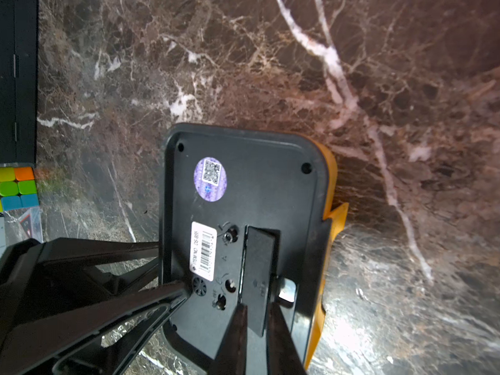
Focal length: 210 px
Prompt: Please, the length of the battery cover? Give it in centimetres. Just the number.
Response: 5

Prompt: What's the range from the camera to the battery cover? Give it in centimetres. Just the number.
Response: 11

